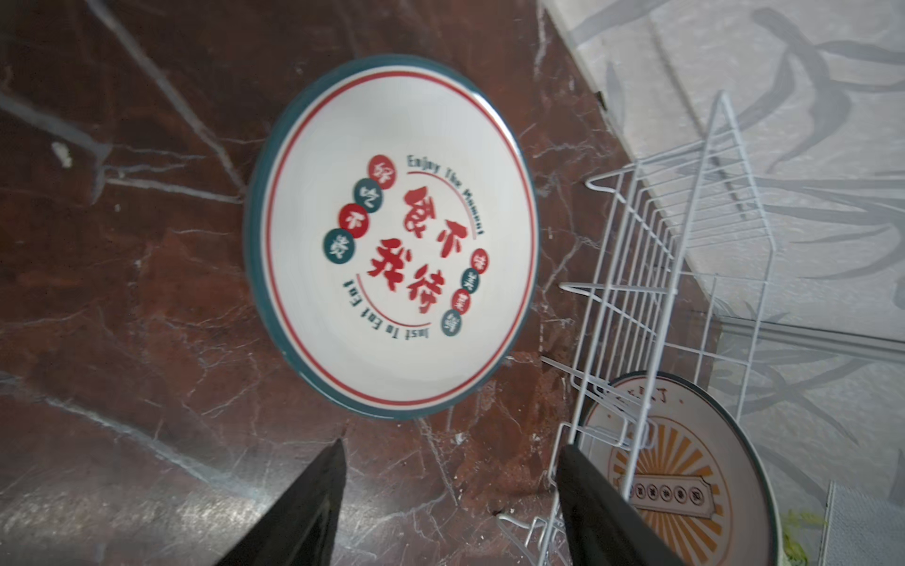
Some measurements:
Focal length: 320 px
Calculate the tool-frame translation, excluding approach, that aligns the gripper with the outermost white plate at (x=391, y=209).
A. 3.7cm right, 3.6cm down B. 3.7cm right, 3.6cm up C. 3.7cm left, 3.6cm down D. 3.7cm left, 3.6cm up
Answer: D
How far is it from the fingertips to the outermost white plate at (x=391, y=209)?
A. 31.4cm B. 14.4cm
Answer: B
